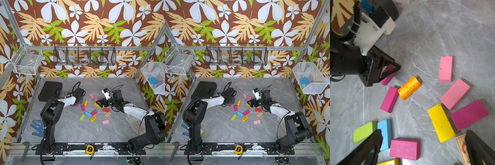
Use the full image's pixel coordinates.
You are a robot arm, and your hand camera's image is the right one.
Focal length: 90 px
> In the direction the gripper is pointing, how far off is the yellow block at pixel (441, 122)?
Estimated 0.064 meters.
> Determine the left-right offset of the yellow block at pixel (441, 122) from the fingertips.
Just about 0.033 meters to the right.
